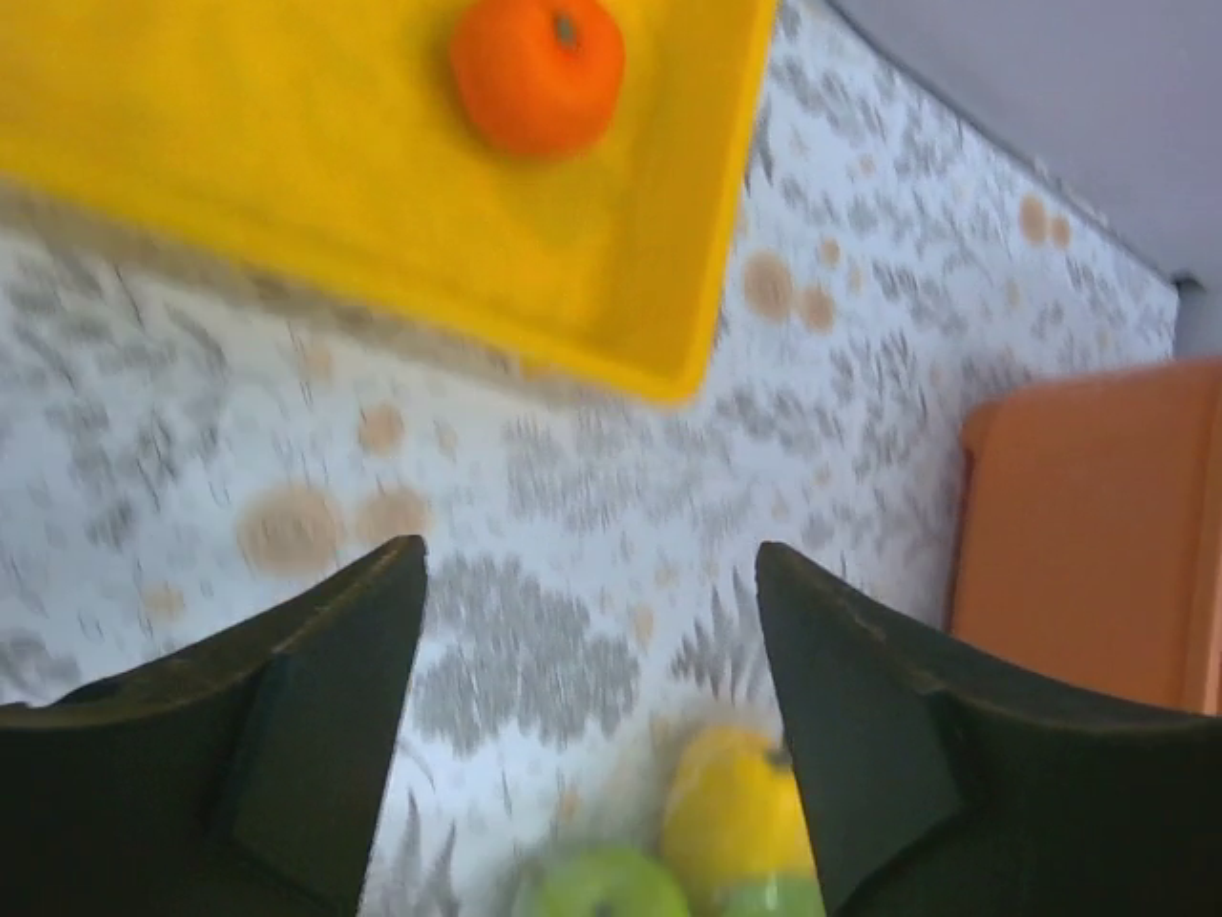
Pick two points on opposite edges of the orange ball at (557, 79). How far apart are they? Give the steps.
True size ≈ 6.9 cm
Opposite edges: (455, 79), (621, 79)
Size in pixels = 621 − 455 = 166 px
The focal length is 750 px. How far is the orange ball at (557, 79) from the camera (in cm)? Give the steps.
Distance from the camera = focal length × true size / size in pixels = 750 × 6.9 / 166 = 31.2 cm
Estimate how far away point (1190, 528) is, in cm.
38.1
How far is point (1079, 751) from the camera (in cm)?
5.0
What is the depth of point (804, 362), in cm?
44.6
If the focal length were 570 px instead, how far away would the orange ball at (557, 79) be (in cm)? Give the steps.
Distance from the camera = focal length × true size / size in pixels = 570 × 6.9 / 166 = 23.7 cm
